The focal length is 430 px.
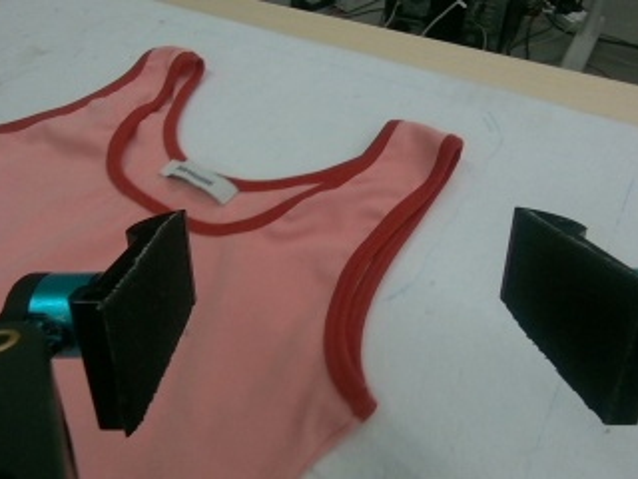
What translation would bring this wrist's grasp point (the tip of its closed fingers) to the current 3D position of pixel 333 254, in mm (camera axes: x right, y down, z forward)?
(2, 1, 112)

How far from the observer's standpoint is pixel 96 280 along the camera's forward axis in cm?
7.4

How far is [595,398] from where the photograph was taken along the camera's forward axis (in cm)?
7.4

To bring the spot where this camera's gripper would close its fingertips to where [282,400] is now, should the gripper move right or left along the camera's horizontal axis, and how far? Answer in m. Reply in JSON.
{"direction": "left", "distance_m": 0.020}

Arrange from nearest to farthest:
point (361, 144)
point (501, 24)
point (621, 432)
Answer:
point (621, 432), point (361, 144), point (501, 24)

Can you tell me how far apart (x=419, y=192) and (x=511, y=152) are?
6.8 centimetres

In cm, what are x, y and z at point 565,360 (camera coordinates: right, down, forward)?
(4.5, 2.2, 8.0)

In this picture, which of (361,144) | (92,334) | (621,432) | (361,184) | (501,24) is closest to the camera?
(92,334)

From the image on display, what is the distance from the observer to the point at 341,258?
223 millimetres

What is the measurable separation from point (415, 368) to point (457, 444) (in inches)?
1.27

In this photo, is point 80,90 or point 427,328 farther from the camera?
point 80,90

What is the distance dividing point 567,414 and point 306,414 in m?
0.101

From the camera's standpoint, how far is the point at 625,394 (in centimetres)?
6.9

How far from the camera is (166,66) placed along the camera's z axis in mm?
342

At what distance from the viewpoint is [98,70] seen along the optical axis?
37.3cm

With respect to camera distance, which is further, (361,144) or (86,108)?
(86,108)

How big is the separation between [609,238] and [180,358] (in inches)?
8.47

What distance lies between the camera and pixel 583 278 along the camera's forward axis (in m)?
0.076

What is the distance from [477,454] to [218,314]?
4.91 inches

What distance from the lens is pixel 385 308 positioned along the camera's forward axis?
0.204m

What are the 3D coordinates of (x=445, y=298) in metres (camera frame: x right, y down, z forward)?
(0.059, 0.027, 0.204)

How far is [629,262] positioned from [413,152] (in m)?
0.122

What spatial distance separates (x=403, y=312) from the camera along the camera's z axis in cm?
20.2

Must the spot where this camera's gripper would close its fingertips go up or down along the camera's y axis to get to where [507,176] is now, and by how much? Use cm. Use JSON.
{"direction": "up", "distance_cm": 4.2}

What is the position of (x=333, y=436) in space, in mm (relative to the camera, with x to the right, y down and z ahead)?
(6, 77, 170)

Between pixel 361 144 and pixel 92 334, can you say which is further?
pixel 361 144

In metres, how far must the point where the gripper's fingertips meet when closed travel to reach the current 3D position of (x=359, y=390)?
0.087
